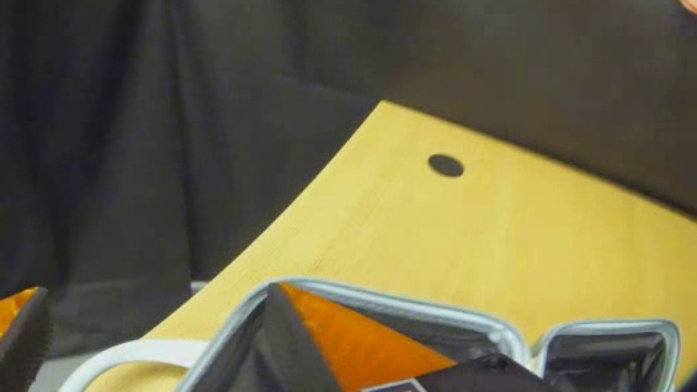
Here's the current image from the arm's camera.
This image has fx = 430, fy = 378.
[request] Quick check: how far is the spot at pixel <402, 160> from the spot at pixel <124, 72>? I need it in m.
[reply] The real-world distance between the spot at pixel <402, 160> and the spot at pixel <124, 72> is approximately 0.484 m.
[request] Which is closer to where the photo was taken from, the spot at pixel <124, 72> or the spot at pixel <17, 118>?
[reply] Of the spot at pixel <124, 72> and the spot at pixel <17, 118>, the lower depth value goes to the spot at pixel <17, 118>.
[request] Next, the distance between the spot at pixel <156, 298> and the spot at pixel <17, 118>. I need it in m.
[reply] As the crow flies, the spot at pixel <156, 298> to the spot at pixel <17, 118> is 0.629 m.
